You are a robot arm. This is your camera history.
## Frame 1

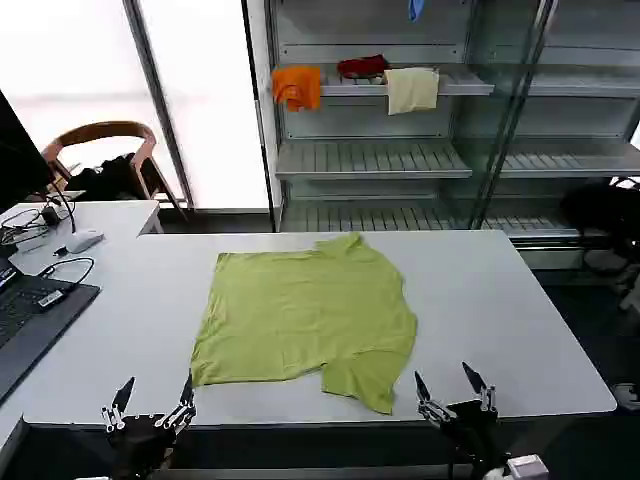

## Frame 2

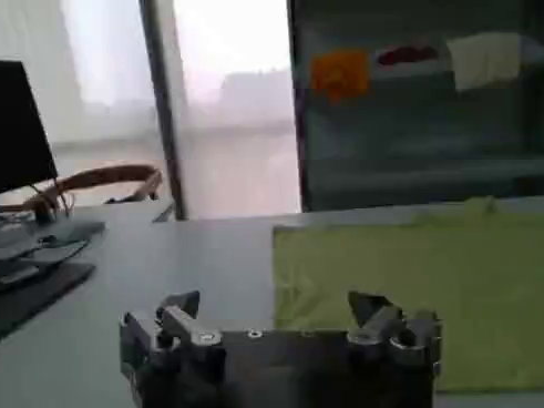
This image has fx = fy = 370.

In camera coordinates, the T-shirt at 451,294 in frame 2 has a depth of 44.0 cm.
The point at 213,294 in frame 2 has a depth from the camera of 48.7 cm.
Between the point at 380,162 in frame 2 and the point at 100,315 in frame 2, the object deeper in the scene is the point at 380,162 in frame 2.
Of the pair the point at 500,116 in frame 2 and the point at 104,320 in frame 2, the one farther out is the point at 500,116 in frame 2.
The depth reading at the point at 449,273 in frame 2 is 48.6 cm.
